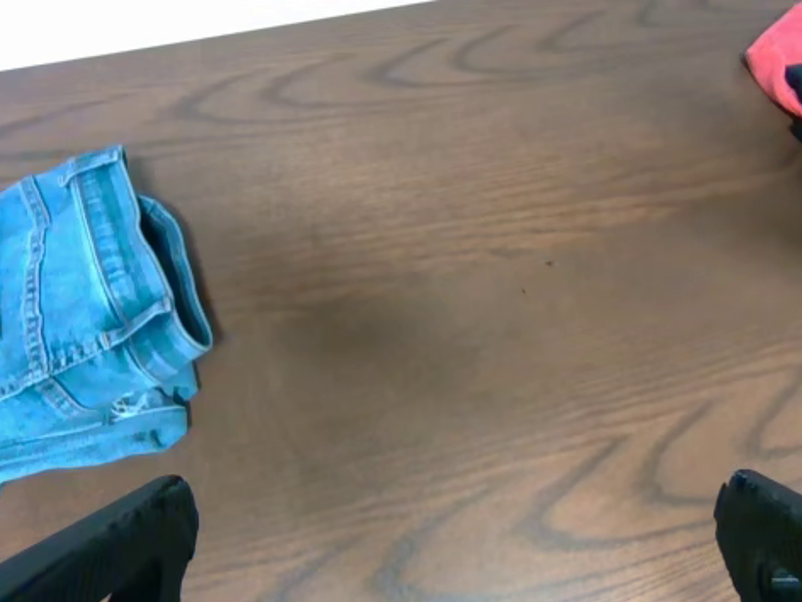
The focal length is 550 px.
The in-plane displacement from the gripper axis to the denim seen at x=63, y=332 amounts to 267 millimeters left and 106 millimeters down.
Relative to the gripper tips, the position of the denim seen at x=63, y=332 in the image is higher.
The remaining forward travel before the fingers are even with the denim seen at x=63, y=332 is 253 millimeters.
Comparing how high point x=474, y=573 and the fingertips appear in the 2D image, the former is lower.
